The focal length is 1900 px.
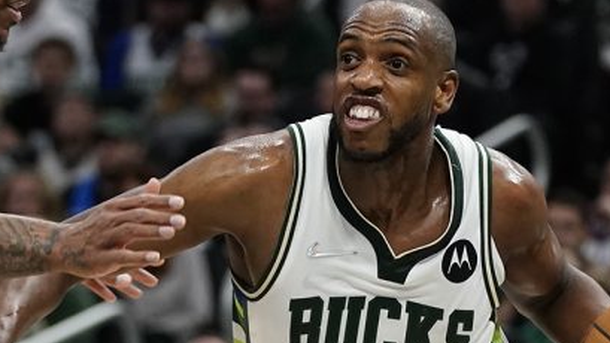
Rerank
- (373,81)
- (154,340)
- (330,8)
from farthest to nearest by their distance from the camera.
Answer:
(330,8)
(154,340)
(373,81)

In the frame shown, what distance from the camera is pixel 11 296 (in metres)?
5.29

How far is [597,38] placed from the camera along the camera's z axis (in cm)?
1181

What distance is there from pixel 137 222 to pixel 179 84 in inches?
314

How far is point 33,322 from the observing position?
211 inches

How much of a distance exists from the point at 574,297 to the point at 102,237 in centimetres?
195

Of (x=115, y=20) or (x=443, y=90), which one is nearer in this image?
(x=443, y=90)

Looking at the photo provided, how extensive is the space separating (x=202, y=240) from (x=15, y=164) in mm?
6810

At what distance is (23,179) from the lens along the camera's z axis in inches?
433

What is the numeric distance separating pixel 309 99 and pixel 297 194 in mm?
6473

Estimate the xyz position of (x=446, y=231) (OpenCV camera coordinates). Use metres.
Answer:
(0.39, 0.17, 5.30)

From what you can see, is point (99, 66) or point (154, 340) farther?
point (99, 66)

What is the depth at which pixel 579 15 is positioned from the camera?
12.1m

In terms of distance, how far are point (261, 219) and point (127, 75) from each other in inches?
315

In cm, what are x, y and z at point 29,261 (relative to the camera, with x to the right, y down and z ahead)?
(-61, 20, 420)

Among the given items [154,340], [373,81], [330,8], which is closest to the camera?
[373,81]

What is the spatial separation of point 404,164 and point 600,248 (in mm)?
5602

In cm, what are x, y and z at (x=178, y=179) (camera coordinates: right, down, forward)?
(-34, 2, 515)

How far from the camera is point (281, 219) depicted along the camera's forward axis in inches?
205

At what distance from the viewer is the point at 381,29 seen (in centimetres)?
516

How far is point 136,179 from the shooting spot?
10.8m

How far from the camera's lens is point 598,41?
38.8ft

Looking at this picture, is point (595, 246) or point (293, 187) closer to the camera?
point (293, 187)
